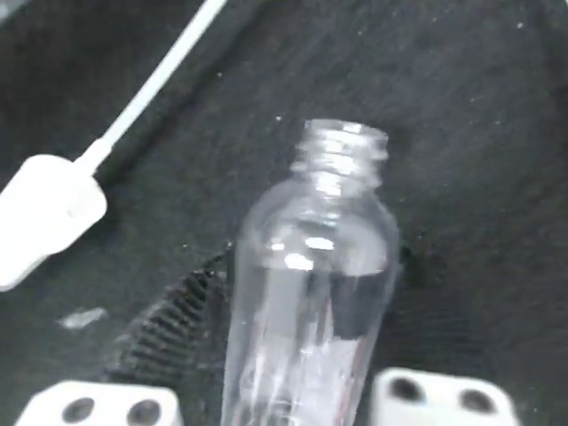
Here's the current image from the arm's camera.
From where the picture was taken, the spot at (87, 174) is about 12 centimeters away.
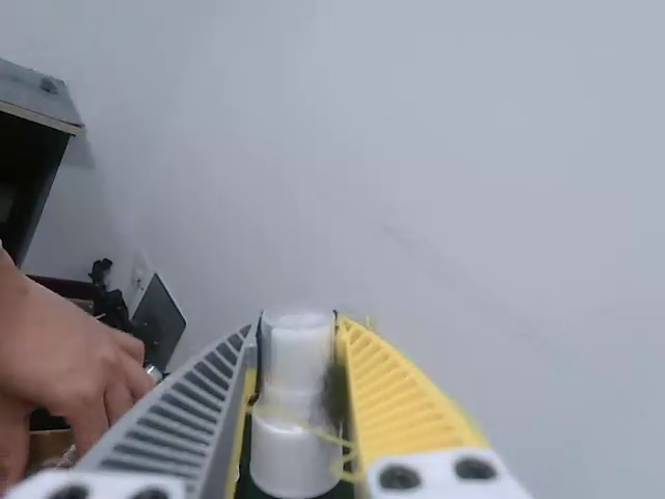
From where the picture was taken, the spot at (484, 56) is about 38 centimeters away.
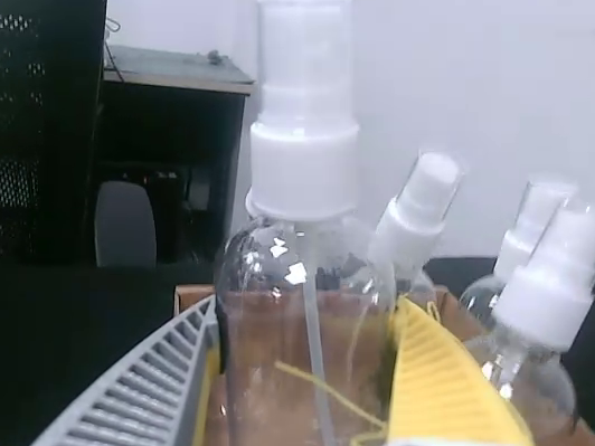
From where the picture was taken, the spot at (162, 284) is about 34 centimeters away.
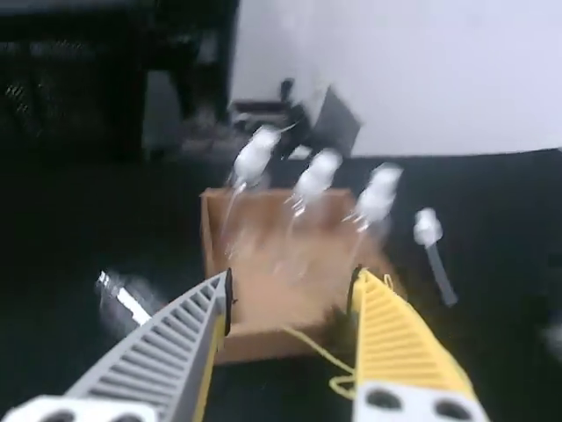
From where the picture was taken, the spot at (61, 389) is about 29 centimeters away.
